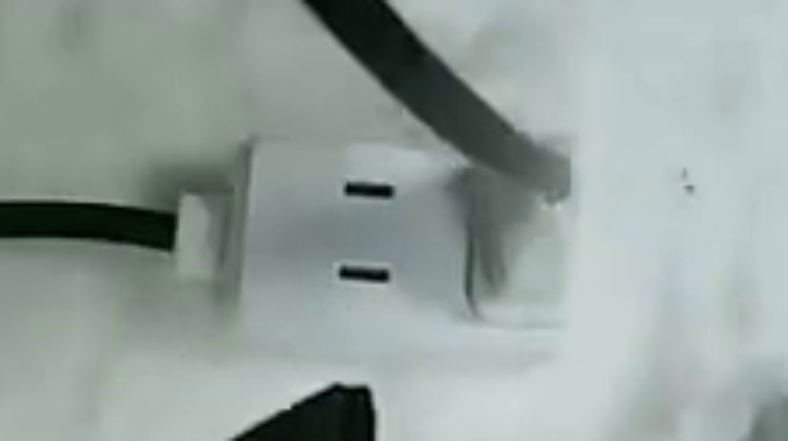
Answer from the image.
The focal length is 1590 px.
depth of the white outlet socket at (344, 246) (mm) ... 228
object width the white outlet socket at (344, 246) (mm) ... 32
the white outlet socket at (344, 246) tip-to-tip length (mm) ... 55
